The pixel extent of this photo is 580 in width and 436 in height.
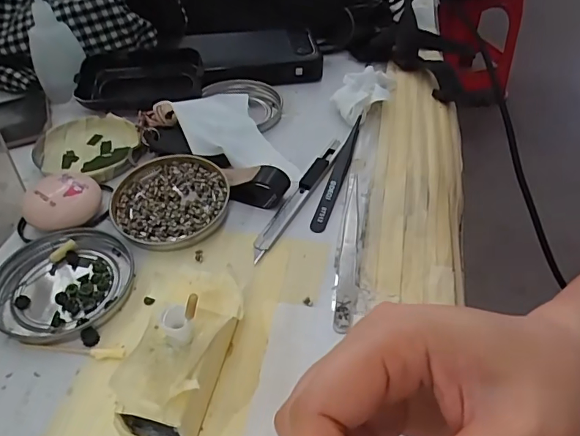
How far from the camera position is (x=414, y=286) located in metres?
0.283

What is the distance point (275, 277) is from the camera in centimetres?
28.6

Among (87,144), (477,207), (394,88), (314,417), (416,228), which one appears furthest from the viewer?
(477,207)

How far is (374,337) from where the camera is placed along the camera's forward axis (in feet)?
0.505

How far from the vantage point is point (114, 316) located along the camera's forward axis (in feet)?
0.877

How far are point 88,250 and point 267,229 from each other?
0.379 feet

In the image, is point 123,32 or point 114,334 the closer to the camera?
point 114,334

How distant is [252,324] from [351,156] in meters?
0.169

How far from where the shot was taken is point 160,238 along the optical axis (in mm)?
306

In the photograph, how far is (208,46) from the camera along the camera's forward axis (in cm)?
48.0

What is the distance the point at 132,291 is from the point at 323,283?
0.114 m

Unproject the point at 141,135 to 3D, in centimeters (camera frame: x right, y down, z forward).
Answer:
(-11.3, -6.3, 35.8)

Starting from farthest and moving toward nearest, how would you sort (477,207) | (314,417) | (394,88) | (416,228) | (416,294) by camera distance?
1. (477,207)
2. (394,88)
3. (416,228)
4. (416,294)
5. (314,417)

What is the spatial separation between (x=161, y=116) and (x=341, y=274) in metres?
0.190

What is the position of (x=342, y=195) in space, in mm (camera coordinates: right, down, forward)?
(38, -16, 340)

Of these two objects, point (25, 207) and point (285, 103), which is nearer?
point (25, 207)

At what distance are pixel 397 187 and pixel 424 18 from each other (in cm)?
39.7

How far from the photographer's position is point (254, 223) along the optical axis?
31.9 cm

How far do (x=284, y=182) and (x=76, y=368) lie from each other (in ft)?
0.560

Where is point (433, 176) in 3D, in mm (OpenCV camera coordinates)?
(106, -31, 349)

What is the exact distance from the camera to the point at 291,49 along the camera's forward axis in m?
0.459

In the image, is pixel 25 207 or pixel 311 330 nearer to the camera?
pixel 311 330

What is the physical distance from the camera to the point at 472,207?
1.310 metres
